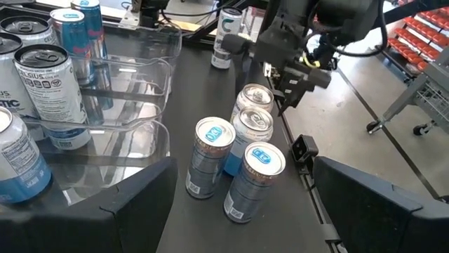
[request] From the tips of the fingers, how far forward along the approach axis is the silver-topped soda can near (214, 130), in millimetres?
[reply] 178
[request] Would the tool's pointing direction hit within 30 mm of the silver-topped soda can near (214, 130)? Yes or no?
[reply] No.
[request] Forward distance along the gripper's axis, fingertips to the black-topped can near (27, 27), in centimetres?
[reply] 25.2
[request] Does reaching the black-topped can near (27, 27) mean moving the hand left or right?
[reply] left
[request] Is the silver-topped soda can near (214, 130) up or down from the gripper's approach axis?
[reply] down
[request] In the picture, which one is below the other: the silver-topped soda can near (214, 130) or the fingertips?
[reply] The fingertips.
